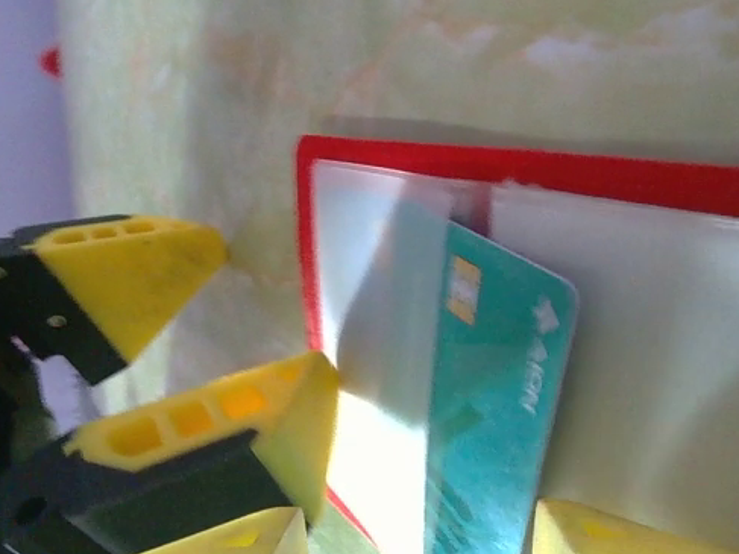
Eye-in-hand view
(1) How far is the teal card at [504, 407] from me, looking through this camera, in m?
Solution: 0.109
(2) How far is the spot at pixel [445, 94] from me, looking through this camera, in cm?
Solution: 12.4
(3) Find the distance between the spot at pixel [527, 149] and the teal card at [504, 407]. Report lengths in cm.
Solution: 4.8
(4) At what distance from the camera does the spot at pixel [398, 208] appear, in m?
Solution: 0.132
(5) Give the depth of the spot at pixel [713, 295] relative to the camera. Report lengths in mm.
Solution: 78
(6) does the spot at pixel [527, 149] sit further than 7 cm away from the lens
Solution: Yes.
